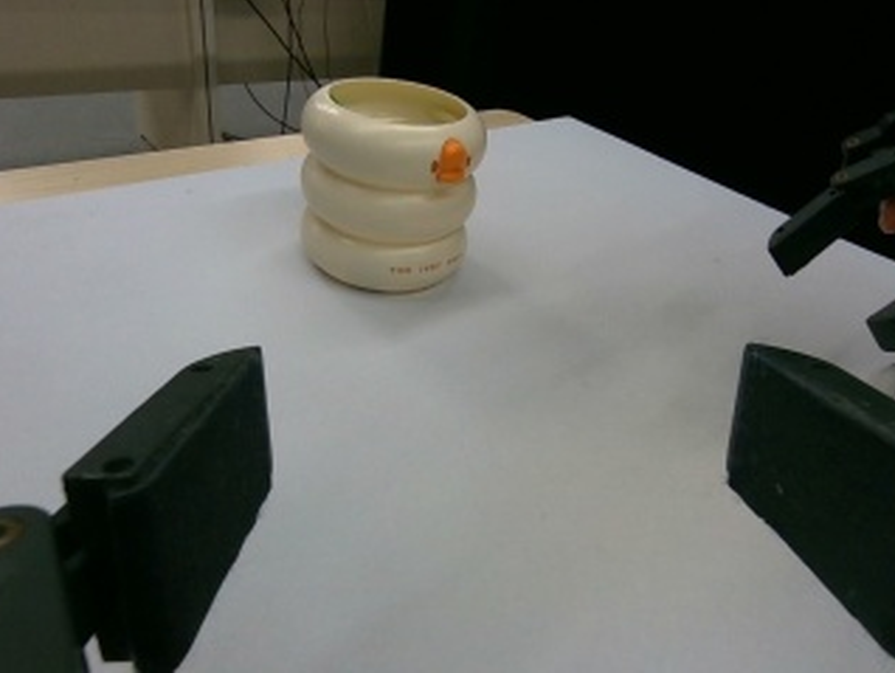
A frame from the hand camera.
The cup is roughly 3.7 inches across.
Relative to the camera, the cup sits at a depth of 12.4 inches.
